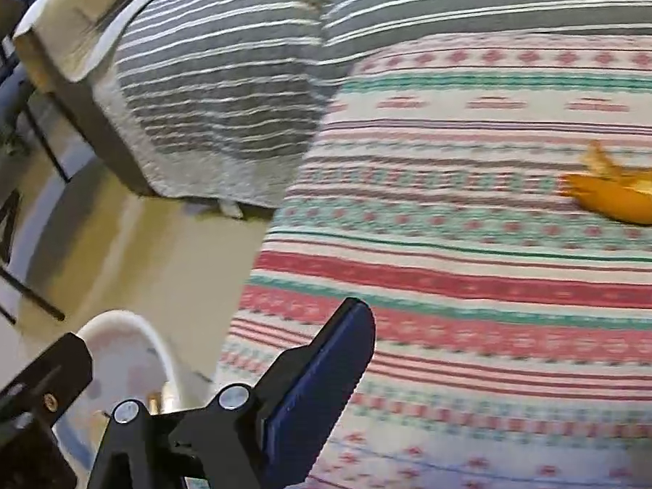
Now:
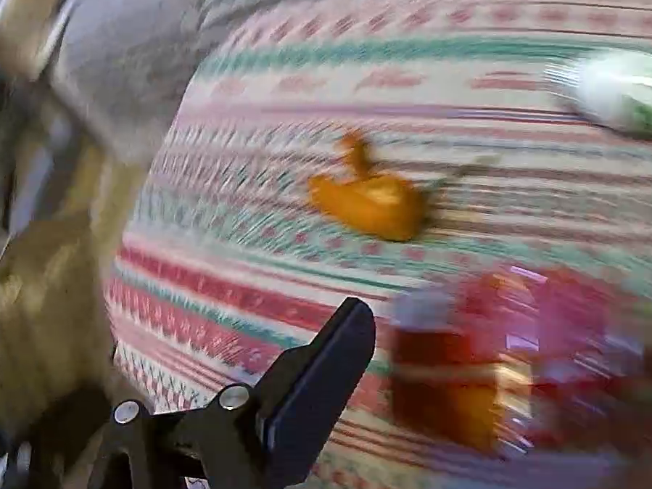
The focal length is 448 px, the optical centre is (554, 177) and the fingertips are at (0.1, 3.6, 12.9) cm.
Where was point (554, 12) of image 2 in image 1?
out of view
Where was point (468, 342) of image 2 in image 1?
out of view
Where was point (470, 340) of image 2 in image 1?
out of view
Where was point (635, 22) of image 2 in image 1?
out of view
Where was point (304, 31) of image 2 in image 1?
[485, 60]
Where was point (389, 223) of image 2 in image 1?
out of view
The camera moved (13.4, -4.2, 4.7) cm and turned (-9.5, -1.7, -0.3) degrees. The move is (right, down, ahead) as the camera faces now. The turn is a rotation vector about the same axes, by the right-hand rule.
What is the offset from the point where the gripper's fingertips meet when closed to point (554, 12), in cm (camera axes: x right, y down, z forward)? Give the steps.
Match in image 1: out of view, so can't triangulate
Depth by eye ~ 25.2 cm
Right of the camera ~ 0.0 cm
Down from the camera ~ -9.8 cm
From the fingertips = (right, down, depth) - fingertips = (0.0, -9.8, 25.2) - (0.1, 3.6, 12.9) = (-0.1, -13.4, 12.3) cm
Would the fingertips close on that exact spot? no
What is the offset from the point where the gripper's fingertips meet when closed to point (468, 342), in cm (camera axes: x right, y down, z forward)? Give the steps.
Match in image 1: out of view, so can't triangulate
Depth by eye ~ 13.6 cm
Right of the camera ~ -2.8 cm
Down from the camera ~ 5.3 cm
From the fingertips = (right, down, depth) - fingertips = (-2.8, 5.3, 13.6) - (0.1, 3.6, 12.9) = (-2.9, 1.7, 0.7) cm
Would the fingertips close on that exact spot? maybe
